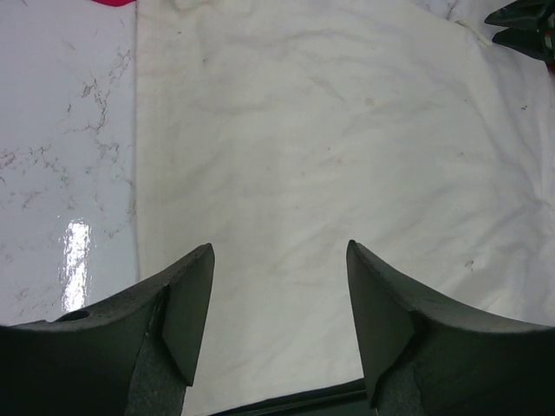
How far is point 98,282 from point 428,120 in cm? Round it. Write numbers in words. Answer: forty-three centimetres
Give the 3D distance separating point 261,333 and point 153,181. Measure in cm. Round it. Write numbers in words. Answer: eighteen centimetres
which one closer to camera, point 98,282 or point 244,255? Answer: point 98,282
How far away from the viewer does point 47,22 sit in cm? Round it. Write numbers in words. Answer: twenty-eight centimetres
Does point 428,120 or point 62,163 sit farther from the camera? Answer: point 428,120
